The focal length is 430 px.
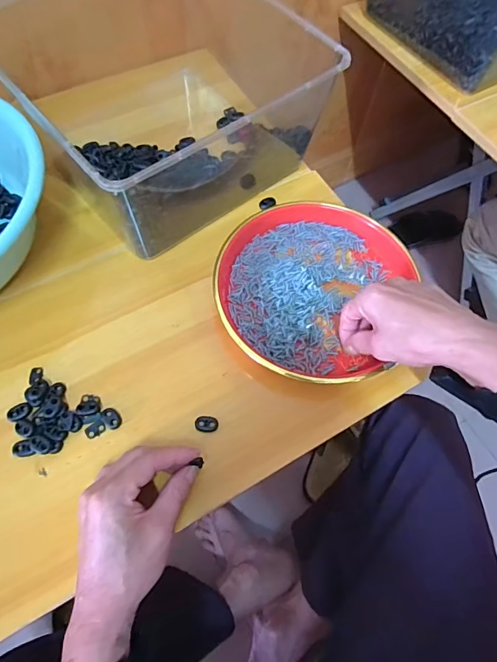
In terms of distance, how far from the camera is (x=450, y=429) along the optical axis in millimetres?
579

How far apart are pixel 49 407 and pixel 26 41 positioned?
45.8 centimetres

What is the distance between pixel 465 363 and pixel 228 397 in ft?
0.691

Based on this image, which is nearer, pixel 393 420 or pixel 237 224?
pixel 237 224

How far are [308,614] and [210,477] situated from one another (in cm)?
35.2

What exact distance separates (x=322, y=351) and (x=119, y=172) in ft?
0.946

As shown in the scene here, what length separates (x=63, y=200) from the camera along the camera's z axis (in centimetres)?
50.2

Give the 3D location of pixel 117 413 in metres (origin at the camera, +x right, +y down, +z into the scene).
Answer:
(-0.125, 0.078, 0.408)

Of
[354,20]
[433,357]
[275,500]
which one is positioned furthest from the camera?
[275,500]

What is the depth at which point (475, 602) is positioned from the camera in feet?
1.473

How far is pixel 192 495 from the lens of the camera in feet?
1.254

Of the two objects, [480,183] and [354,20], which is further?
[480,183]

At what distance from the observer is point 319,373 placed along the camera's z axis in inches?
17.22

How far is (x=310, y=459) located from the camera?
84.5 centimetres

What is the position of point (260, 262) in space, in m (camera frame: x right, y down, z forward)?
(0.014, -0.077, 0.484)

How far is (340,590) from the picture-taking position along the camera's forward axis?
543 mm

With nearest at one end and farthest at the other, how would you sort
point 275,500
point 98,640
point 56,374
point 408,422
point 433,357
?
point 98,640, point 433,357, point 56,374, point 408,422, point 275,500

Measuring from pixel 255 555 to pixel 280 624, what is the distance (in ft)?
0.311

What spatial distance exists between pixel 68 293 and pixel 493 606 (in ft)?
1.841

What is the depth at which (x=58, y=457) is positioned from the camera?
387 millimetres

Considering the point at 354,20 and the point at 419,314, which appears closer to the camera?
the point at 419,314

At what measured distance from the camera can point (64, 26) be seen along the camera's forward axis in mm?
547

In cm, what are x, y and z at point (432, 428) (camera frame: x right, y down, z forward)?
(24.0, 12.6, 56.2)
